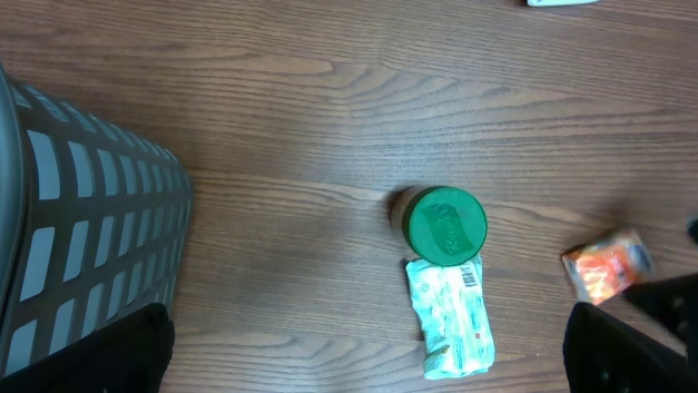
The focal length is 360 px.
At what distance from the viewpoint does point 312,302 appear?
0.38 m

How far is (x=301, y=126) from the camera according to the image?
36.8cm

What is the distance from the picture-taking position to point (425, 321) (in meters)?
0.36

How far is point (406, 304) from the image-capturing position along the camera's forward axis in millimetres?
381

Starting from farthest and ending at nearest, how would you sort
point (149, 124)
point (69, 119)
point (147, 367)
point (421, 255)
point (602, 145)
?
point (602, 145) > point (149, 124) > point (421, 255) > point (69, 119) > point (147, 367)

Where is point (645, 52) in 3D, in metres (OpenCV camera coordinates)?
(0.318, -0.154, 0.385)

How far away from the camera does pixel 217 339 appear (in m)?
0.37

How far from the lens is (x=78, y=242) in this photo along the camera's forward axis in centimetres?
15.0

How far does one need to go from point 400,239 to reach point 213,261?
7.62 inches

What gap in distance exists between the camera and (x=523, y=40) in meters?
0.38

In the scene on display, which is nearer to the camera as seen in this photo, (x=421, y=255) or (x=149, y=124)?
(x=421, y=255)

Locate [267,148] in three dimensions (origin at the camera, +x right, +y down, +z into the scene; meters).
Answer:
(-0.083, -0.049, 0.367)

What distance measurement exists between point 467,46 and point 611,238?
255 millimetres

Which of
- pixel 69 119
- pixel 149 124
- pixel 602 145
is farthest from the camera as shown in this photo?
pixel 602 145

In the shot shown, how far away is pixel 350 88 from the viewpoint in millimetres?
370

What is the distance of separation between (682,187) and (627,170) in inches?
2.62

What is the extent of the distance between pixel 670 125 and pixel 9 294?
21.28 inches

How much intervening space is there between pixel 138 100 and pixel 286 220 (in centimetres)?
19.0

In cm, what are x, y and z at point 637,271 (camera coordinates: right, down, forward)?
(30.0, 7.8, 37.3)

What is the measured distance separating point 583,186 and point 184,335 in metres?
0.45

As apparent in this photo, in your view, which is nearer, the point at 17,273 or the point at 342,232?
the point at 17,273

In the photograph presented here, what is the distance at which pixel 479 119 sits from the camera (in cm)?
37.8
